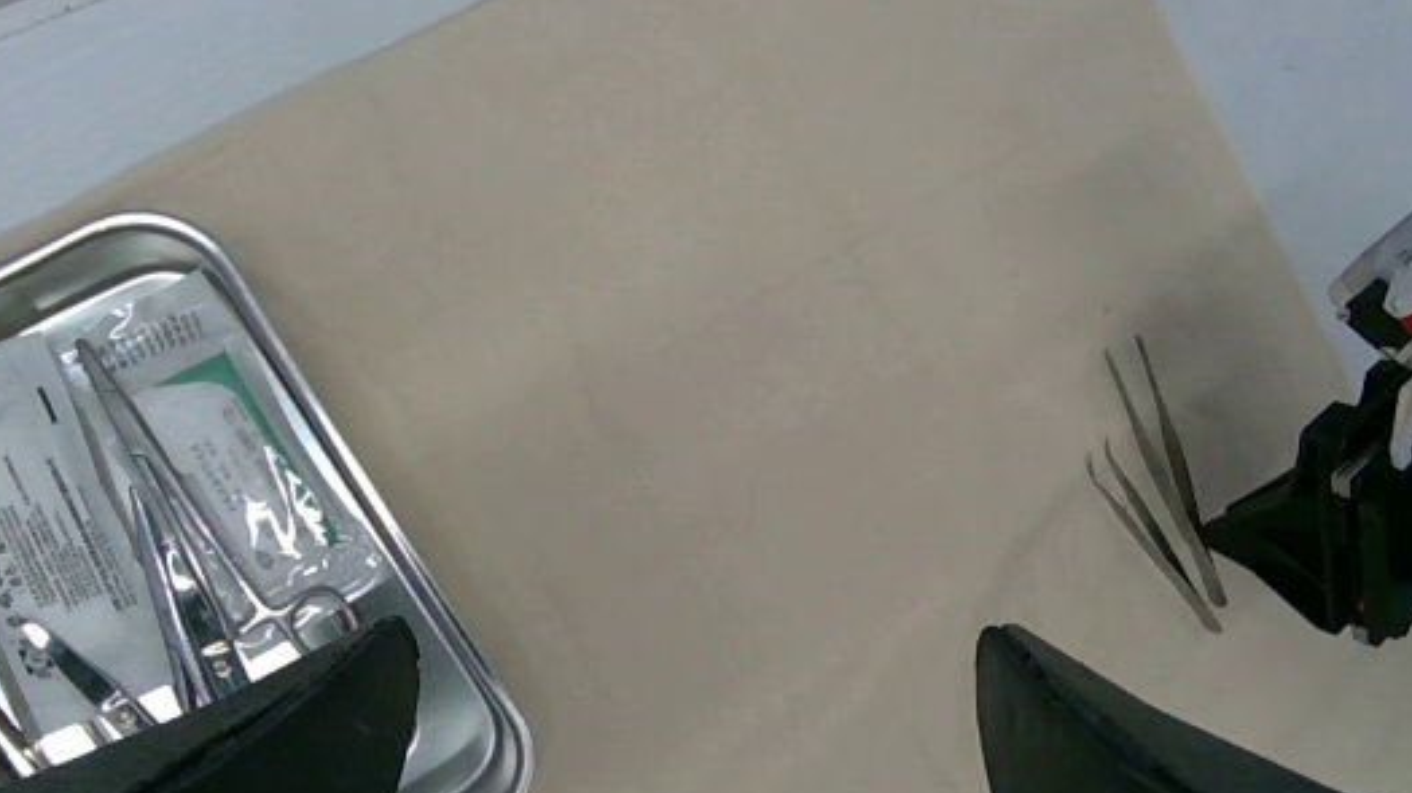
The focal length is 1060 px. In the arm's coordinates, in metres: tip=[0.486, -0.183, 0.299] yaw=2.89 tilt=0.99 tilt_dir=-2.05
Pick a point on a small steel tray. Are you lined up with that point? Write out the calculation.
Small steel tray: pixel (466, 767)
Where the gripper would land if it went straight down: (505, 607)
Gap right in the picture ≈ -0.014 m
Gap up in the picture ≈ -0.058 m
Picture right, in the arm's axes = (cos(yaw), sin(yaw)) = (cos(2.89), sin(2.89)) = (-0.969, 0.249)
Picture up, in the arm's axes = (-sin(yaw), cos(yaw)) = (-0.249, -0.969)
Move = gap right * picture right + gap up * picture up = -0.014 * (-0.969, 0.249) + (-0.058) * (-0.249, -0.969) = (0.028, 0.053) m
Target = tip + move = (0.486, -0.183) + (0.028, 0.053) = (0.514, -0.130) m
Length of the move = sqrt(0.028^2 + 0.053^2) = 0.060 m
Lined up (within 0.02 m)? 0.060 >= 0.02, so no
